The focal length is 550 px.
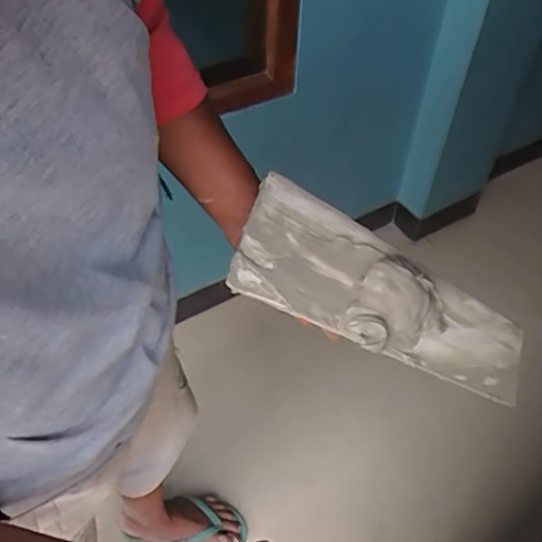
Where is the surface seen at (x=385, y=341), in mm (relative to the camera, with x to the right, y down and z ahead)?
(95, 59, 462)

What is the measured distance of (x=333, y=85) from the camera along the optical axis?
5.207ft

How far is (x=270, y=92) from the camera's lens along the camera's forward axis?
1.207 metres

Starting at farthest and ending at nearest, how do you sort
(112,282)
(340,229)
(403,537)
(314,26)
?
(314,26), (403,537), (340,229), (112,282)

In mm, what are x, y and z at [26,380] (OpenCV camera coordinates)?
(-131, 59, 297)

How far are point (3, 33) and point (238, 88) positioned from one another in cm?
106.9

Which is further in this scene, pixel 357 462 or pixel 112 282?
pixel 357 462

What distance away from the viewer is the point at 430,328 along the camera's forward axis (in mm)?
491

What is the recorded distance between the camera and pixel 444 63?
5.149 ft

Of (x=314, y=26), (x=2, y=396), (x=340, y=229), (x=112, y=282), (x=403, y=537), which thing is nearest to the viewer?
(x=2, y=396)

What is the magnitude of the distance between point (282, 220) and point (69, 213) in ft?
0.693

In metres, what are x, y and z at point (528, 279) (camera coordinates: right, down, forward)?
(1.070, 0.036, 2.299)

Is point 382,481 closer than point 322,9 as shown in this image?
Yes

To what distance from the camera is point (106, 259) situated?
0.349 meters

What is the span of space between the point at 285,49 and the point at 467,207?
110.3 centimetres

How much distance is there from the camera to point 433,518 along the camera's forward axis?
1281 mm

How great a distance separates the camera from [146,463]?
2.811ft

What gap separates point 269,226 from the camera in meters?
0.463

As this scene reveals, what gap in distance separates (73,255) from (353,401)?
1219 millimetres

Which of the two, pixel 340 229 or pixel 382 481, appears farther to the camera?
pixel 382 481

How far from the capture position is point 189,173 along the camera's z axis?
0.516 m

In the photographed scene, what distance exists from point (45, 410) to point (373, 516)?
1132 mm
